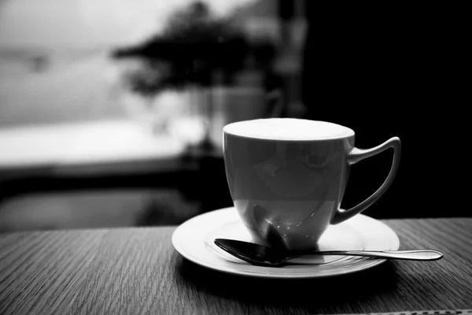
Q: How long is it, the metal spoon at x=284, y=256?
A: 14.6 cm.
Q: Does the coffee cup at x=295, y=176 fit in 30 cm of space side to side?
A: Yes.
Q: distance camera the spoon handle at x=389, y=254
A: 43.1 cm.
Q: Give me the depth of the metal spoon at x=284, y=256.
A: 44.5 cm.
